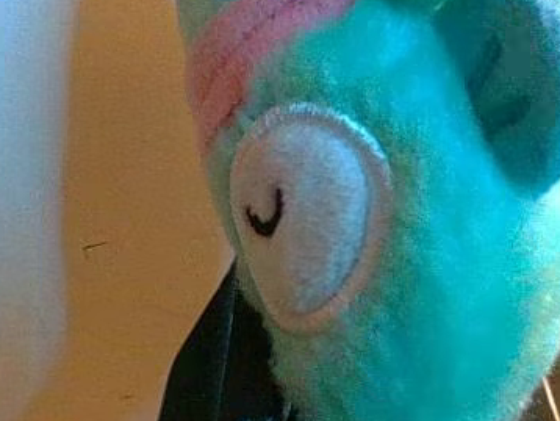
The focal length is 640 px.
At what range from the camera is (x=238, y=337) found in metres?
0.071

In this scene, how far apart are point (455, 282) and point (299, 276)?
0.048ft

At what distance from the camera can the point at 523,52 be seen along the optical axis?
0.055 m

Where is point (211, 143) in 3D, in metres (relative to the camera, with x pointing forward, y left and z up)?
(0.070, 0.007, 0.008)

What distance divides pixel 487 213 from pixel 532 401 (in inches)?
0.92

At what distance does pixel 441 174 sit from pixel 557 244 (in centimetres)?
1.2

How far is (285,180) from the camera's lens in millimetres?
61

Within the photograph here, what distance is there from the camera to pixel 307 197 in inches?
2.36

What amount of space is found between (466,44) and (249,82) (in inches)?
0.86

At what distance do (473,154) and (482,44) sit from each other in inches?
0.41

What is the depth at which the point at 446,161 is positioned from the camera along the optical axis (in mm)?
55

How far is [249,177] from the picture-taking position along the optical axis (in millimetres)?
64

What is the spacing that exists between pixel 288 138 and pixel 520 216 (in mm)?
22

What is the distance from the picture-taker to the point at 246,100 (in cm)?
6.5

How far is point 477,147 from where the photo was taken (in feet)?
0.180

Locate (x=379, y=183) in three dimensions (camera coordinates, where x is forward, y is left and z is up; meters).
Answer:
(0.056, -0.009, 0.002)

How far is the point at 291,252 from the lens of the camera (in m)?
0.062

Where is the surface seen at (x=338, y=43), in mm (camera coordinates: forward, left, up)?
(61, -6, 16)
